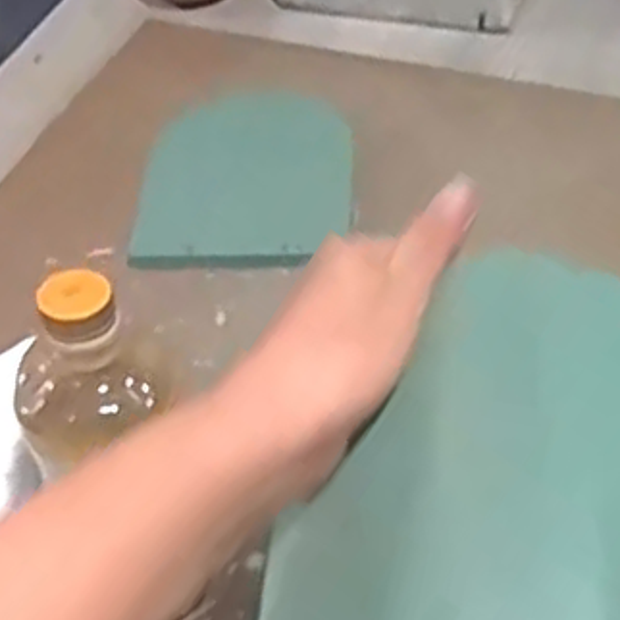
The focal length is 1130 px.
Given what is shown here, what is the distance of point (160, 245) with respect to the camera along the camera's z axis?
780 millimetres

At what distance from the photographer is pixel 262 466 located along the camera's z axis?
351 millimetres

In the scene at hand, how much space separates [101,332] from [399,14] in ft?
1.942

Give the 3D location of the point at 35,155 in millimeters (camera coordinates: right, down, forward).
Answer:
(-211, -117, 898)

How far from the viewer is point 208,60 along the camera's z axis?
37.14 inches

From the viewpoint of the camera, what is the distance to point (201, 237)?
2.571 feet

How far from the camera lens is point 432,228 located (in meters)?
0.413

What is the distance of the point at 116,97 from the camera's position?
933mm

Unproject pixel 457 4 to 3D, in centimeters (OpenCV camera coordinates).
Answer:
(12.0, -24.5, 95.0)

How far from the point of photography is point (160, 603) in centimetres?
33.3

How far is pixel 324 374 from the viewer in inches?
14.45

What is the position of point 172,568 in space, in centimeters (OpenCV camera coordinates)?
(-4.2, 7.8, 33.5)

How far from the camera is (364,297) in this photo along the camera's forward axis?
15.30 inches
